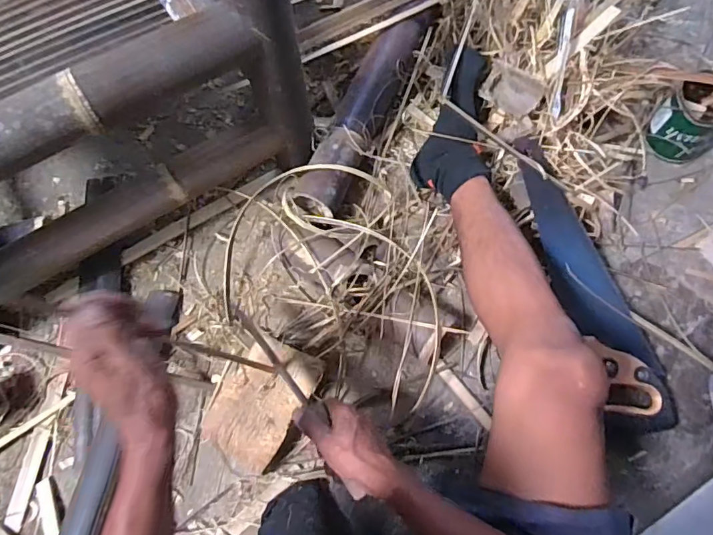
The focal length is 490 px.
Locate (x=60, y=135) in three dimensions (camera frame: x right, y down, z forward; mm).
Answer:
(-312, -139, 516)

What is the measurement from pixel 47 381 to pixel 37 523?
0.626ft

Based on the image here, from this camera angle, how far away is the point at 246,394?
68.8 cm

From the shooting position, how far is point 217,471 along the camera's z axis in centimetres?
69.4

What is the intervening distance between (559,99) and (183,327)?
2.261 ft

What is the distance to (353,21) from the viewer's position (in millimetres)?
842

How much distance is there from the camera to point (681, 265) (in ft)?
2.53

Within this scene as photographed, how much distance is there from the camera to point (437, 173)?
77.2cm

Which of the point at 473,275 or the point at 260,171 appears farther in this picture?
the point at 260,171

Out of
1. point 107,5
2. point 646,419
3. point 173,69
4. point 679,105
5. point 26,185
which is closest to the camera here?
point 173,69

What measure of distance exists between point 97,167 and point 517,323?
737mm

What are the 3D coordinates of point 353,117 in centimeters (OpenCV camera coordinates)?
(-0.4, -24.7, 80.3)

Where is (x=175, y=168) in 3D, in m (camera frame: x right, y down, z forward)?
(-0.256, -0.140, 0.693)

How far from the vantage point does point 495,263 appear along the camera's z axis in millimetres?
674

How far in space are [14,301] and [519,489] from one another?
28.74 inches

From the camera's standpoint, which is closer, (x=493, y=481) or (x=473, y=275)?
(x=493, y=481)

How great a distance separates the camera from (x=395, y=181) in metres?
0.83

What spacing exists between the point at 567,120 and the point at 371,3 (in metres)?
0.39

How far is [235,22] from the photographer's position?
531 mm

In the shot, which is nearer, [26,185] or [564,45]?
[564,45]

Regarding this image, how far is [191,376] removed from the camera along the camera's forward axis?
744 millimetres

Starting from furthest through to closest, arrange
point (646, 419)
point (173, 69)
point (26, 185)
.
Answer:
point (26, 185), point (646, 419), point (173, 69)

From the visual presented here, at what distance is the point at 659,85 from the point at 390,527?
83.0 cm
